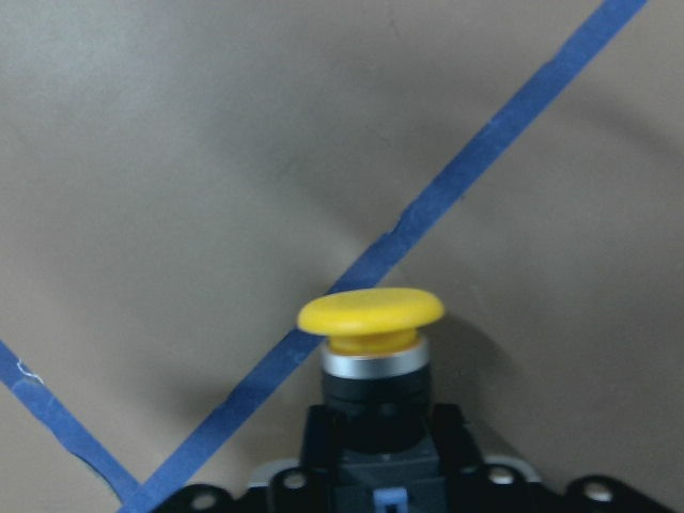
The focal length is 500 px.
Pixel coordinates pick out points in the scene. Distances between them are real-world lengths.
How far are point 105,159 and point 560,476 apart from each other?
0.598ft

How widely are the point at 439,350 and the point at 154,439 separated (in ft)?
0.33

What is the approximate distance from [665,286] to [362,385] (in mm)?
104

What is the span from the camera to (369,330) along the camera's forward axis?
122 millimetres

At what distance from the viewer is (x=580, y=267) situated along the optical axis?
0.516ft

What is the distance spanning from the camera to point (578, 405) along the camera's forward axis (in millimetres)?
157

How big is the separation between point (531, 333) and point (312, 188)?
0.09m

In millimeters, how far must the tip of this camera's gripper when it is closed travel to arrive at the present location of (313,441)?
33

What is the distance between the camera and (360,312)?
124 mm

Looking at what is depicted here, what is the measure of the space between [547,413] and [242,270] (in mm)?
109

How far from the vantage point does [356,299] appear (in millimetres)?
135

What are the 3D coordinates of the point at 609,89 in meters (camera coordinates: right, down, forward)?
(0.084, -0.054, 0.157)

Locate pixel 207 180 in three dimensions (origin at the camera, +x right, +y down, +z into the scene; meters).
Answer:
(-0.046, -0.026, 0.166)

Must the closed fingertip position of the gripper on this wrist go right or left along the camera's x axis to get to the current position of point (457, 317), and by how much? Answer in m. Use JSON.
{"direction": "right", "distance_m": 0.024}

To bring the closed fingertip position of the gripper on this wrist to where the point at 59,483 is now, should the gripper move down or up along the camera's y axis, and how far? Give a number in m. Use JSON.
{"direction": "down", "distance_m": 0.020}

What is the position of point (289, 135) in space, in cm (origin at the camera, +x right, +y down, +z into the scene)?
(-1.8, -4.1, 16.4)

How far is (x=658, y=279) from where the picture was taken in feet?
0.51

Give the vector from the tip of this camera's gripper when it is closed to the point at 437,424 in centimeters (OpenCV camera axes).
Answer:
(1.4, -1.0, -1.9)

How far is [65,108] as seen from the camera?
0.17m

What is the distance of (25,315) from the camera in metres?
0.17

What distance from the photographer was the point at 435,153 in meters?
0.16

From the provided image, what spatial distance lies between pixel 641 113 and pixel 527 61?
39 millimetres
